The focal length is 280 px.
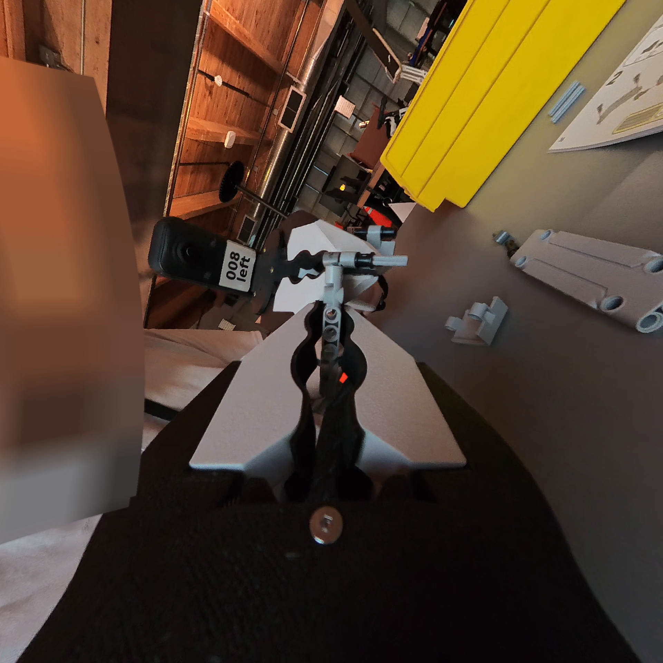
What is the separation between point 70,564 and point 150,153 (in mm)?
3557

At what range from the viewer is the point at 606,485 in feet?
0.266

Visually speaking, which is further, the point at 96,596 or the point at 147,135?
the point at 147,135

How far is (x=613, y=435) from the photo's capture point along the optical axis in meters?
0.086

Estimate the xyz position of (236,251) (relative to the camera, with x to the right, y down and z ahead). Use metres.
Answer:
(-0.082, -0.069, 0.239)

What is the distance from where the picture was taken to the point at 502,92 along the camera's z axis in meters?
0.242

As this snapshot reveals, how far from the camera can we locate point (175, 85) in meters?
2.511

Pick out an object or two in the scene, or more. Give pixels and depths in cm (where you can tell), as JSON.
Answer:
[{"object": "grey panel", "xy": [588, 279], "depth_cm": 11.2}, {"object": "small connector", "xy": [477, 323]}, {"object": "grey holed beam", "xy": [330, 332], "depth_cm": 12.2}]

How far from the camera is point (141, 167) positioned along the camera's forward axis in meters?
2.728

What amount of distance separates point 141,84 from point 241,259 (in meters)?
3.302

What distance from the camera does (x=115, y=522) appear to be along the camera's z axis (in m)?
0.054

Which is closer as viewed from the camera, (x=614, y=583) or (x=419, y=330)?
(x=614, y=583)

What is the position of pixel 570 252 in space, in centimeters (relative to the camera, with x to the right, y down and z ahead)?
(11.0, -3.6, 12.7)

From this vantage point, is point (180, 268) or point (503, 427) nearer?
point (503, 427)

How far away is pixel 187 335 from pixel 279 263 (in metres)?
0.267

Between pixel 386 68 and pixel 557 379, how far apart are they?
2179 millimetres

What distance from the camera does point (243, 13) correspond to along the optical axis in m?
3.997

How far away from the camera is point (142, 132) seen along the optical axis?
2560 mm
